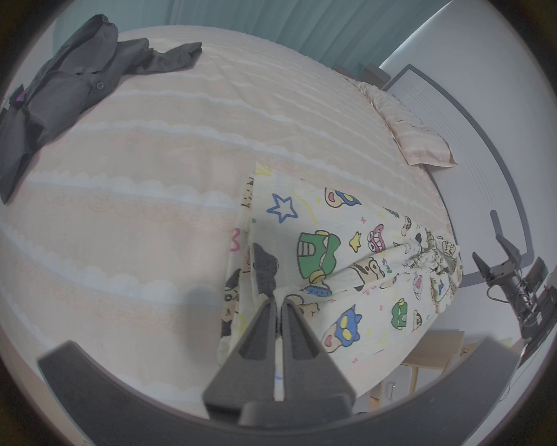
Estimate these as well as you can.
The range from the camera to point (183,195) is 11.2cm.
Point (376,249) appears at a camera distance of 16.1cm.
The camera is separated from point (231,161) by 14.1cm.
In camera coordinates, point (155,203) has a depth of 10.0cm.
